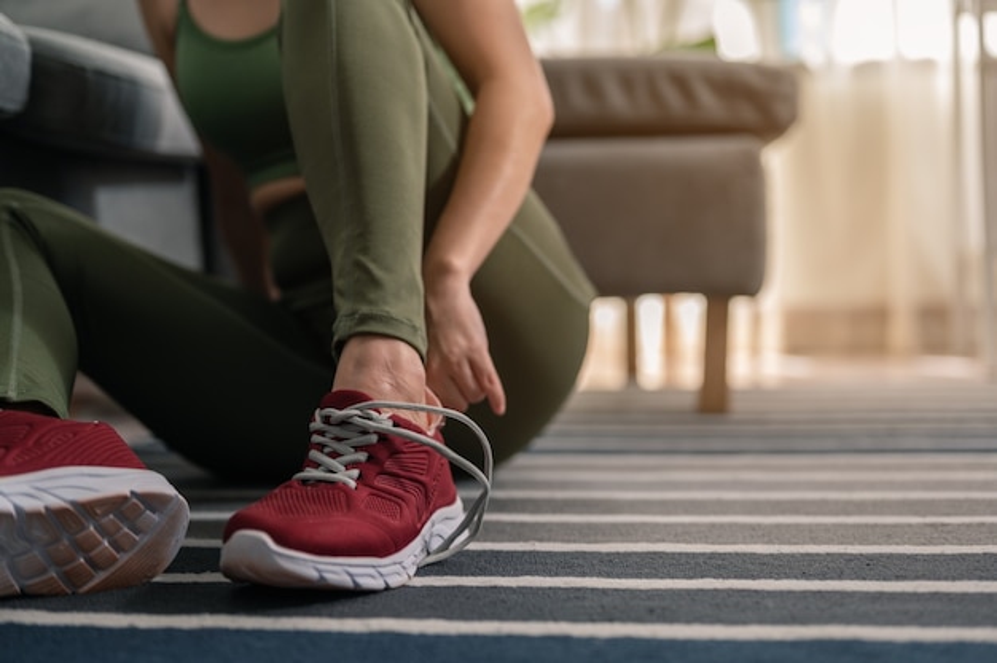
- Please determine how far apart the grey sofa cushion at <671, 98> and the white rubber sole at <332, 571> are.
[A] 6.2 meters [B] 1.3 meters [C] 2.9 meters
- [B] 1.3 meters
